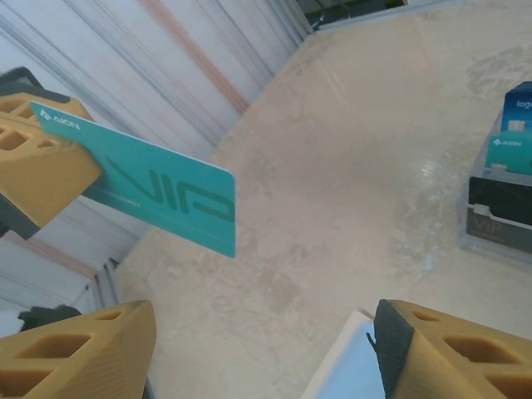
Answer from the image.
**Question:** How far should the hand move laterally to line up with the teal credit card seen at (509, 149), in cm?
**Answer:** right by 19.1 centimeters

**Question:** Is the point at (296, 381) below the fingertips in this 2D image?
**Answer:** yes

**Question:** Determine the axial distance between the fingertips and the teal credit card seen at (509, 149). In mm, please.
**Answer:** 180 millimeters

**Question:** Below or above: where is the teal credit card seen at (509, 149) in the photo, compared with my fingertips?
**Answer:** above

